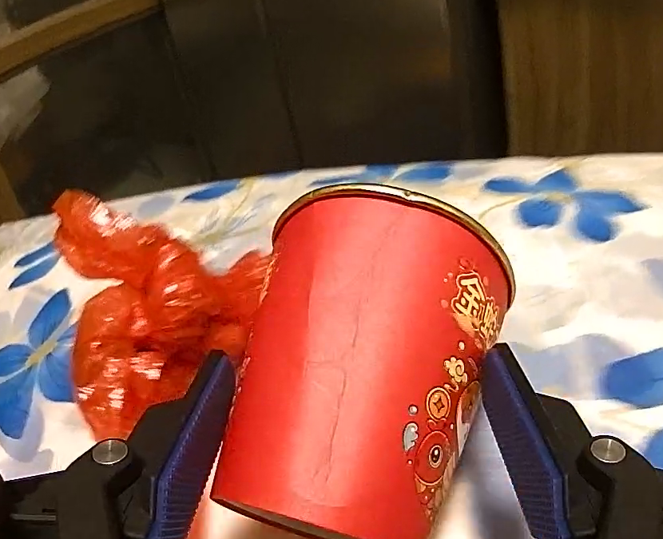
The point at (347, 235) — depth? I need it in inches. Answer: 4.6
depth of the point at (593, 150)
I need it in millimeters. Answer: 708
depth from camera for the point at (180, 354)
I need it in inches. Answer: 7.0
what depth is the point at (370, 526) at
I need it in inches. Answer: 3.3
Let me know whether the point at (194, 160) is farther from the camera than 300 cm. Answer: No
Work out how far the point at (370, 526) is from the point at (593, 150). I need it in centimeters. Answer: 79.5
